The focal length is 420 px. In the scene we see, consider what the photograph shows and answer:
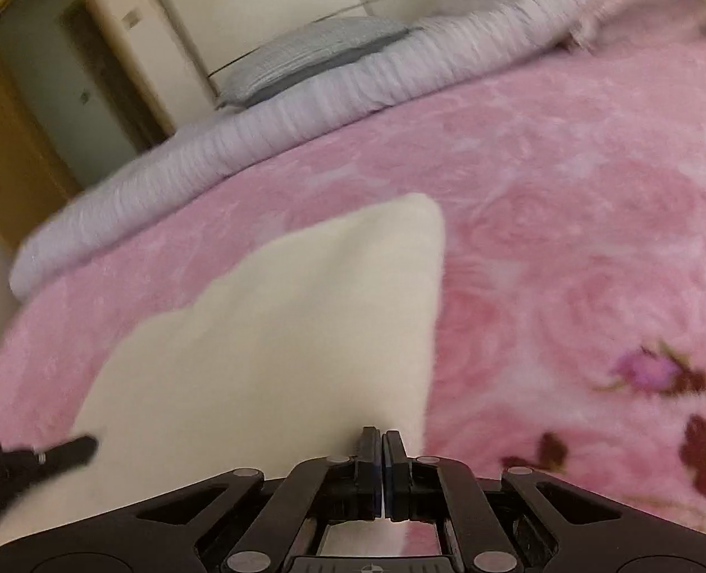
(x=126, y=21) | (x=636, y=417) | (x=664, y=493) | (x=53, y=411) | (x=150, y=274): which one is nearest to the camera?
(x=664, y=493)

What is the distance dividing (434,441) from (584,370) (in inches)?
3.23

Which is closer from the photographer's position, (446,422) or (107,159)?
(446,422)

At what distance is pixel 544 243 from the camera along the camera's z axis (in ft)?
0.892

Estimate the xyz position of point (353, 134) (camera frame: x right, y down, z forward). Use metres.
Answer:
(-0.001, -0.256, 0.671)

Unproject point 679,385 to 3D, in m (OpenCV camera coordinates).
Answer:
(0.151, 0.041, 0.146)

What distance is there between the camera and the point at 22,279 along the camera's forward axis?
970mm

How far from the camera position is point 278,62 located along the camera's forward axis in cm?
75.1

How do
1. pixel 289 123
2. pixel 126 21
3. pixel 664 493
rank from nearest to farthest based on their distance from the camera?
pixel 664 493 < pixel 289 123 < pixel 126 21

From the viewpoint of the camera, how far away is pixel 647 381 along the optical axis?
15.7cm

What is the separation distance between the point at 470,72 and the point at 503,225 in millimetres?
504

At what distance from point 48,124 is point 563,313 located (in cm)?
414.5

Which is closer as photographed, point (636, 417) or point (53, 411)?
point (636, 417)

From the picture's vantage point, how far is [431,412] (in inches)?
7.72

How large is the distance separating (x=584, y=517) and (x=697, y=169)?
1.186 feet

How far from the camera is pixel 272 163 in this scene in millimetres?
728

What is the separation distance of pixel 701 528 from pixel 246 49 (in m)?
2.319

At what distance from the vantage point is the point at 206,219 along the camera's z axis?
657mm

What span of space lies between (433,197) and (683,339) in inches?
10.91

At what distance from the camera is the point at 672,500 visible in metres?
0.111

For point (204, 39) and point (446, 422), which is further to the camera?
point (204, 39)

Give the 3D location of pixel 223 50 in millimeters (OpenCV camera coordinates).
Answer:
(-672, -1242, 1862)

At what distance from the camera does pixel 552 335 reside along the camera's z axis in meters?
0.206
